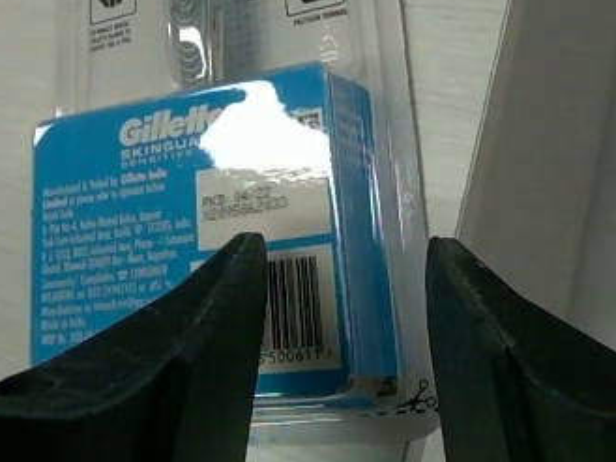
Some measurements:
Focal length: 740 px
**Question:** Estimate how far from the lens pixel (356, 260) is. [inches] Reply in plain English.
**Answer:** From where the picture was taken, pixel (356, 260) is about 6.0 inches away.

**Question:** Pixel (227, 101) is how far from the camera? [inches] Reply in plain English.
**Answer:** Judging by eye, pixel (227, 101) is 6.5 inches from the camera.

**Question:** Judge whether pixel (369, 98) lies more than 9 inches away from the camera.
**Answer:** no

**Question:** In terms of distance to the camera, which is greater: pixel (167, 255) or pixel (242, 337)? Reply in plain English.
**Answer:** From the camera's viewpoint, the farther of pixel (167, 255) and pixel (242, 337) is pixel (167, 255).

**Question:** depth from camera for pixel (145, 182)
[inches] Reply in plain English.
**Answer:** Relative to the camera, pixel (145, 182) sits at a depth of 6.7 inches.

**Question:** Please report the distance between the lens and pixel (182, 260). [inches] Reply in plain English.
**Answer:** The distance from the camera to pixel (182, 260) comes out to 6.5 inches.

